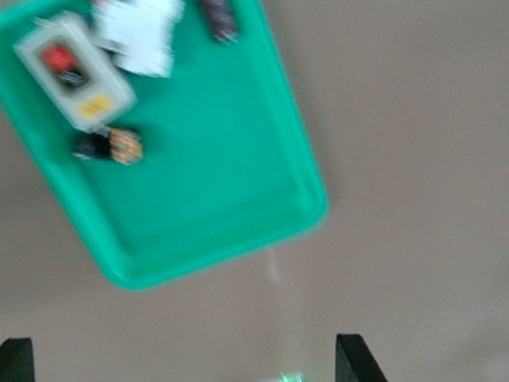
To center the gripper on the green tray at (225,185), go left or right?
[a] left
[b] right
b
How far ahead of the fingertips is the green tray, measured along the gripper's pointing direction?
[a] 15.9in
[b] 28.2in
a
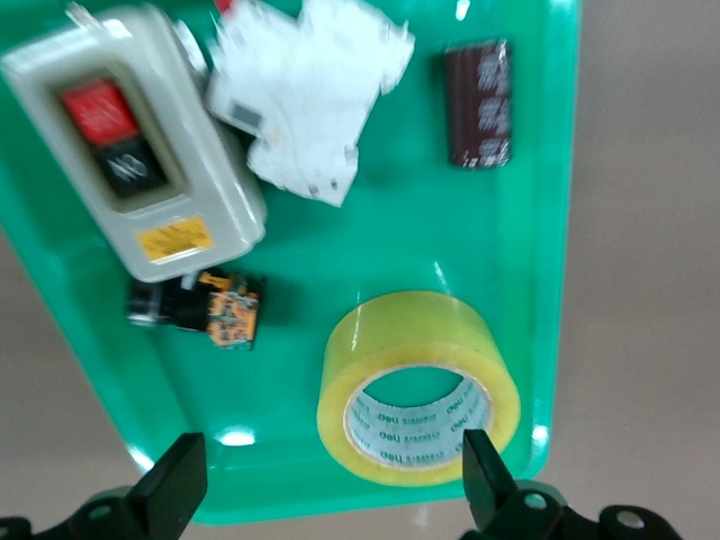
To center the gripper on the tape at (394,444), go left or right?
[a] left
[b] right
b
How far ahead of the fingertips is the tape, measured along the gripper's pointing direction?
[a] 2.5in
[b] 4.0in
[c] 1.6in
[d] 6.1in
b
